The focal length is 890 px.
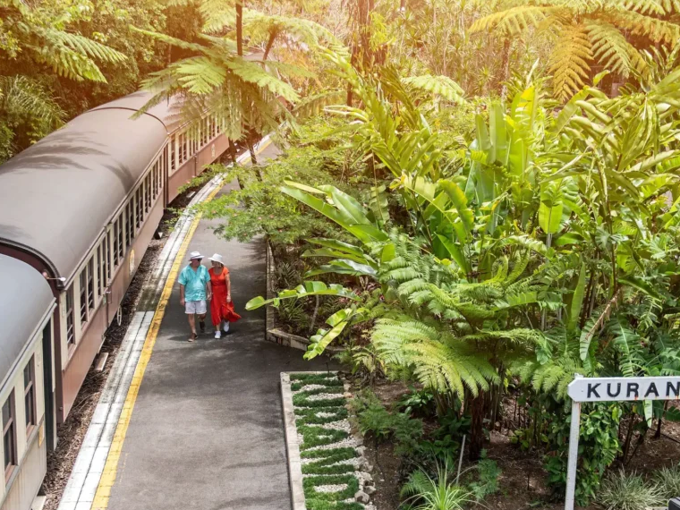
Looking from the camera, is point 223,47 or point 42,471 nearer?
point 42,471

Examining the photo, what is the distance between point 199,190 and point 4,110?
19.1 ft

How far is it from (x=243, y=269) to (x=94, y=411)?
655cm

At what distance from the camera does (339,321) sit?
9253mm

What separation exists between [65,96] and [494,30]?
13344 millimetres

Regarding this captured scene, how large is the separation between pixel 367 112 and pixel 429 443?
3738mm

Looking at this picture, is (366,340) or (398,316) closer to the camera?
(398,316)

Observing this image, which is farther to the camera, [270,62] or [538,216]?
[270,62]

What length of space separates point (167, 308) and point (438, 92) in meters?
6.33

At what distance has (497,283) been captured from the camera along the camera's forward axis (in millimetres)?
8407

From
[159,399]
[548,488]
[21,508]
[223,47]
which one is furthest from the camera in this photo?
[223,47]

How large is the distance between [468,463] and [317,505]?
1.82 metres

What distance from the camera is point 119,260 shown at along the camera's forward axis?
1391 cm

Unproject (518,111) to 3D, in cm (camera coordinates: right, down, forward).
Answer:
(191, -154, 953)

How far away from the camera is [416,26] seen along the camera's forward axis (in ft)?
54.5

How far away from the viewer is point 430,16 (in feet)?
54.8

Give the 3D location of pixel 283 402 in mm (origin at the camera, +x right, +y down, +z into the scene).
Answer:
(-746, 1931, 11573)

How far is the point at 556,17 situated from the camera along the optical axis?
11552 millimetres

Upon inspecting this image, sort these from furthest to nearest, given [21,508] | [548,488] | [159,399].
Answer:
[159,399] → [548,488] → [21,508]

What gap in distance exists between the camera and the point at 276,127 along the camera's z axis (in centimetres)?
1406

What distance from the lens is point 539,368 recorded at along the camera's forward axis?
8120 mm

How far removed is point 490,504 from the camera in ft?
29.6

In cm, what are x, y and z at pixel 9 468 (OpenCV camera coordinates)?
(-279, 180, 741)
